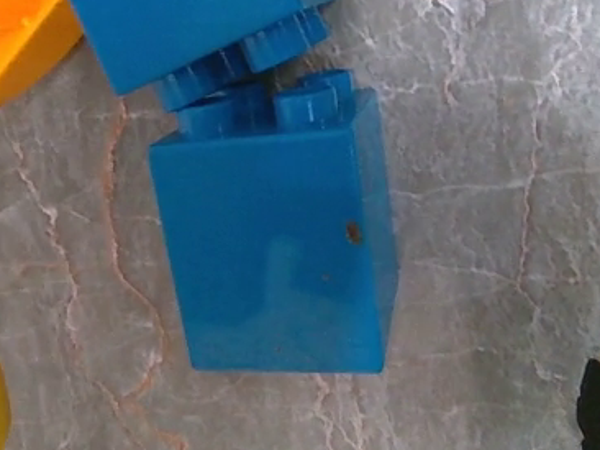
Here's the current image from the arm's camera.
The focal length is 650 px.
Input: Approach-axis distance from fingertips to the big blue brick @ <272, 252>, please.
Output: Around 1.0 centimeters forward.
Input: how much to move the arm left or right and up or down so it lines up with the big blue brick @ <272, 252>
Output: 0.1 centimeters to the left and 1.8 centimeters up, roughly.
